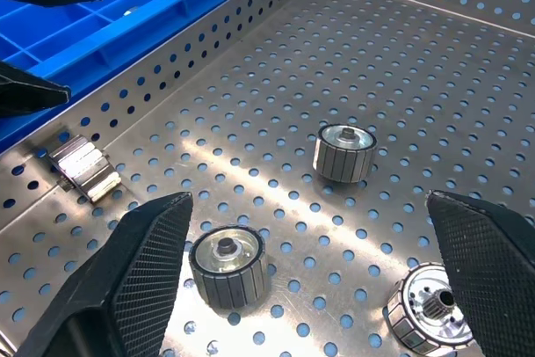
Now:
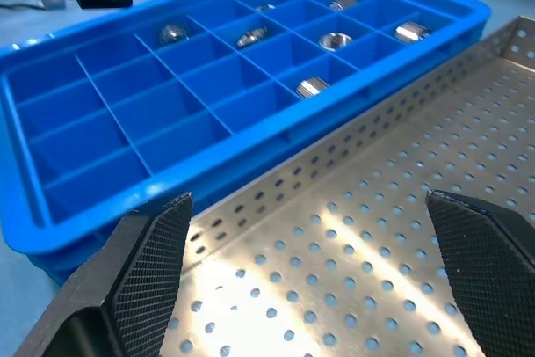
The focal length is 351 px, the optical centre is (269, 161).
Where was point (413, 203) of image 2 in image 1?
[245, 107]
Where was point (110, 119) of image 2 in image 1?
out of view
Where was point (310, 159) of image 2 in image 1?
[135, 80]
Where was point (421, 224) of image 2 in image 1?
[252, 123]
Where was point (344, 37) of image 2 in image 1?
out of view
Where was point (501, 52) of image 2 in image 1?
out of view
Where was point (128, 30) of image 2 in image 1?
out of view
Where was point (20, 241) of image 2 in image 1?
out of view
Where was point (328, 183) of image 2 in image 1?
[167, 104]
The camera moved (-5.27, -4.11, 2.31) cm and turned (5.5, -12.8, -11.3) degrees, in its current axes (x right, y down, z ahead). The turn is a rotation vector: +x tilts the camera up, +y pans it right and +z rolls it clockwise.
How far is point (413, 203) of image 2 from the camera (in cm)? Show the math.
Match in image 1: (245, 107)
Lens distortion: small
Without the rotation = (245, 107) rotated by (-5.5, 12.8, 11.3) degrees = (331, 145)
Parallax in x = 331 − 413 = -82 px
Pixels from centre = 331 − 269 = 62 px
Depth = (focal length × move right − pixels from centre × move ahead) ÷ parallax = (351 × (-5.27) − 62 × 2.31) ÷ (-82) = (-1849.77 − 143.22) ÷ (-82) = -1992.99 ÷ (-82) = 24.3 cm
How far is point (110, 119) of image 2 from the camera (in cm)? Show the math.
Match in image 1: out of view, so can't triangulate
Depth by eye ≈ 26.6 cm
